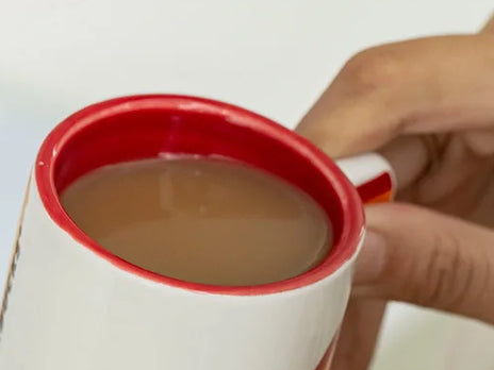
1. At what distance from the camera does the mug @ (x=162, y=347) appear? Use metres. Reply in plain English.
Its depth is about 0.421 m.
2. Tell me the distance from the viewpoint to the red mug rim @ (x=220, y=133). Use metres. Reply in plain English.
0.463 m or so.
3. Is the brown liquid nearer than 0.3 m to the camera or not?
No
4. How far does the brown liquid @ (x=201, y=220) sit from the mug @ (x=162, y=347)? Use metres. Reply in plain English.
approx 0.040 m
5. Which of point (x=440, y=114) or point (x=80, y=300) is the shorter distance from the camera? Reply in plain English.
The nearer one is point (x=80, y=300).
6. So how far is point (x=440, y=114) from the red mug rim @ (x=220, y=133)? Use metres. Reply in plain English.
~0.116 m
